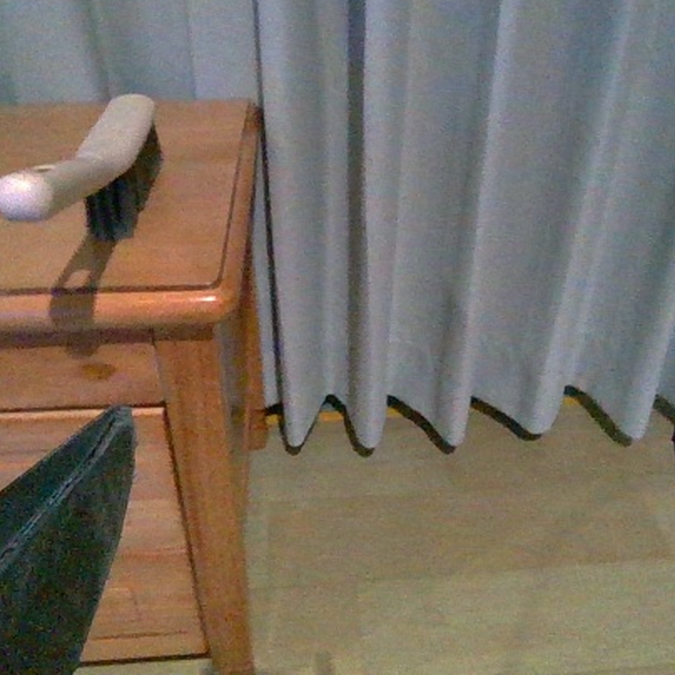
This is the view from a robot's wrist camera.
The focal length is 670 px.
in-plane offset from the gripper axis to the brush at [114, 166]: left 0.153 meters / down 0.074 meters
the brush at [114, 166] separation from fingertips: 0.358 meters
